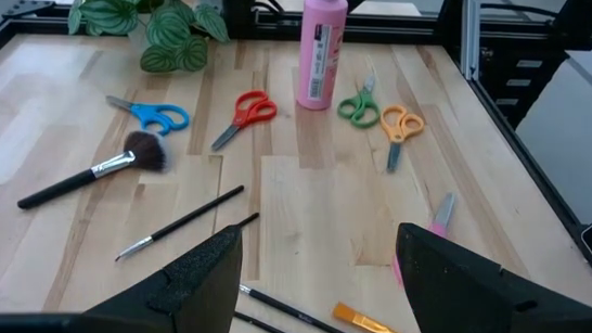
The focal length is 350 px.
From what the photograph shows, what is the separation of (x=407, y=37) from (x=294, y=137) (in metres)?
0.331

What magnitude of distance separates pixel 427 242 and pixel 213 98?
0.438 metres

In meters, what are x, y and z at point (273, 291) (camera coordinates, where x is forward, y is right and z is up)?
(0.301, -0.019, -0.108)

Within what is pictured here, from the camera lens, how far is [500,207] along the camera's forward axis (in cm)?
38.3

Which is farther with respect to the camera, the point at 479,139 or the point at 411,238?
the point at 479,139

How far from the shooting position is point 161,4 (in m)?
0.490

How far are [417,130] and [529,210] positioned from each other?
0.154 m

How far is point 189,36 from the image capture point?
1.608 feet

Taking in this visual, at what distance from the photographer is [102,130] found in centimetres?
42.6

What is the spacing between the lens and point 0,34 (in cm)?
54.2

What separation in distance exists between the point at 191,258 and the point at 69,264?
0.295 metres

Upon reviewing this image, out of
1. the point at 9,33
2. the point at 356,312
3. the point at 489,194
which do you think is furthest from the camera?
the point at 9,33

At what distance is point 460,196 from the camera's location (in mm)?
389

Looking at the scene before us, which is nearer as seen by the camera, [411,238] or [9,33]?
[411,238]

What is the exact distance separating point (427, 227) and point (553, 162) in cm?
177.9

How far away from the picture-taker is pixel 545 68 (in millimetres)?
670

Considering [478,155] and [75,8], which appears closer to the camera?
[478,155]

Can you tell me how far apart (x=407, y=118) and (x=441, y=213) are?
0.504 ft

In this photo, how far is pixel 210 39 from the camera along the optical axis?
59.7 cm

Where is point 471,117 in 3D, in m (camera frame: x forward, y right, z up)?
(0.493, 0.243, 0.068)

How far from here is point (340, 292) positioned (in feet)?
0.998

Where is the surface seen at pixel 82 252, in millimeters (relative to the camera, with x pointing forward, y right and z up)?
(313, -195, -78)

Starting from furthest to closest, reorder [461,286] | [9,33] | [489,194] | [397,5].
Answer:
[397,5] > [9,33] > [489,194] > [461,286]
